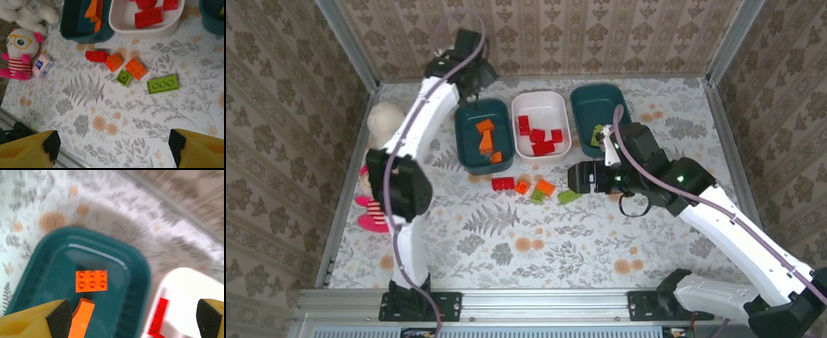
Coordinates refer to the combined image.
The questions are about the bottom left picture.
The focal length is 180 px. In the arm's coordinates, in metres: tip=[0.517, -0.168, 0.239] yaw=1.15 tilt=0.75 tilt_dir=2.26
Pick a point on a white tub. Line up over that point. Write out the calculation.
White tub: pixel (199, 286)
Where the gripper would land: (86, 290)
Error right in the picture ≈ 0.212 m
Error up in the picture ≈ -0.001 m
Picture right, in the arm's axes = (cos(yaw), sin(yaw)) = (cos(1.15), sin(1.15)) = (0.408, 0.913)
Picture up, in the arm's axes = (-sin(yaw), cos(yaw)) = (-0.913, 0.408)
Move = error right × picture right + error up × picture up = 0.212 × (0.408, 0.913) + (-0.001) × (-0.913, 0.408) = (0.087, 0.193) m
Target = tip + move = (0.517, -0.168) + (0.087, 0.193) = (0.604, 0.025) m
Length of the move = √(0.087² + 0.193²) = 0.212 m
Lined up to begin with (within 0.02 m)? 0.212 ≥ 0.02, so no
